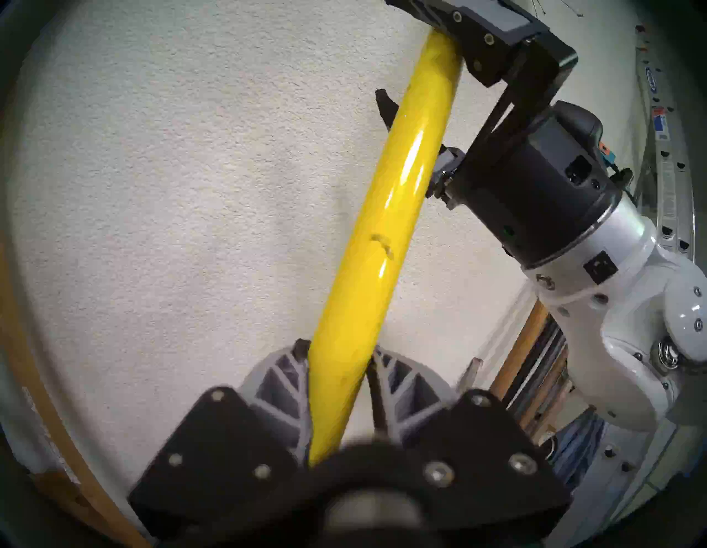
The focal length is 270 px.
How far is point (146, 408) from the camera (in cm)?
26.4
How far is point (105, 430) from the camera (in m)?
0.243
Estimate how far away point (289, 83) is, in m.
0.234
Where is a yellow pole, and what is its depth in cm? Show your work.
Pixel: (352, 318)
Endpoints: (349, 239), (403, 258)
Size in pixels = sqrt((403 - 349)^2 + (258 - 239)^2) = 57 px
Real size ≈ 2.4 cm
Depth = focal length * real size / size in pixels = 270 * 2.4 / 57 = 11.4 cm
